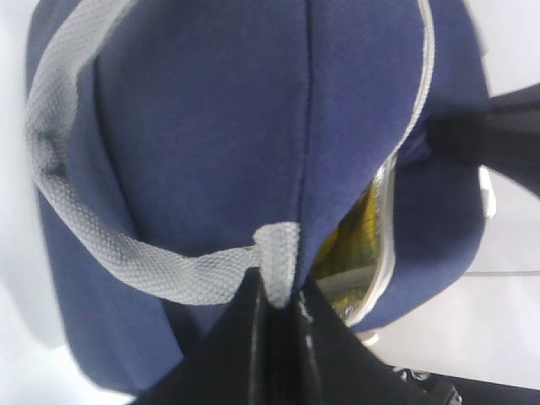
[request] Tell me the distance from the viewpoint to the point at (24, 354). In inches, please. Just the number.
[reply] 9.8
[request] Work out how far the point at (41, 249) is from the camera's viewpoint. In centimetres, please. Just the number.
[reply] 26.0
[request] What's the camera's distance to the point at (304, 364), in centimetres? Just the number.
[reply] 7.4
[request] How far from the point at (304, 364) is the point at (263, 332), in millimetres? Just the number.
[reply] 14
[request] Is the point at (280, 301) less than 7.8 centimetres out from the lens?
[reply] No
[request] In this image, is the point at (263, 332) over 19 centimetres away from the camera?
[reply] No
